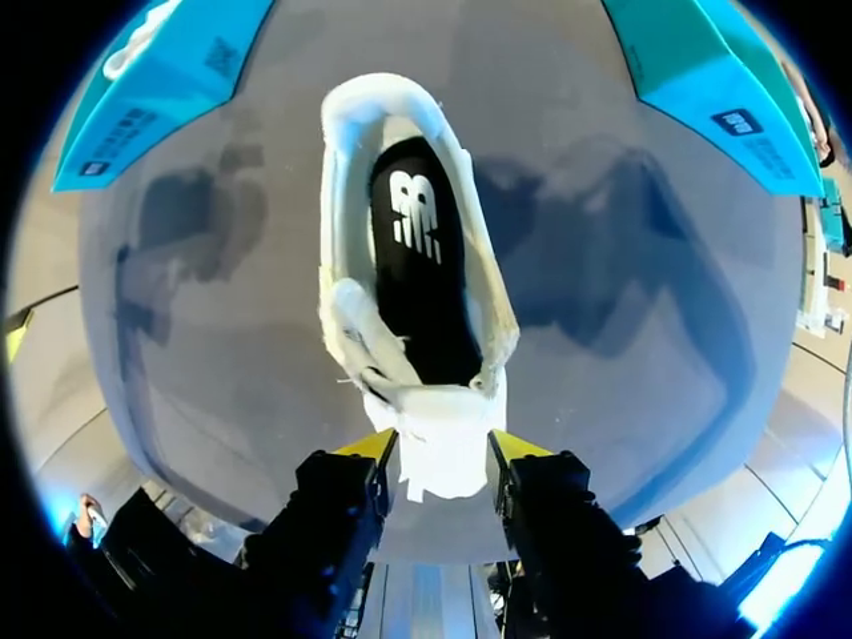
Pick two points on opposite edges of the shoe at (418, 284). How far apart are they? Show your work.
Physical span ≈ 7.8 cm
Endpoints: (320, 313), (496, 263)
Apparent span = √((496 − 320)² + (313 − 263)²) = 183 px
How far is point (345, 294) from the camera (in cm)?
11.8
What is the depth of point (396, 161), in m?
0.146
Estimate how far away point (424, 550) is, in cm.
31.5
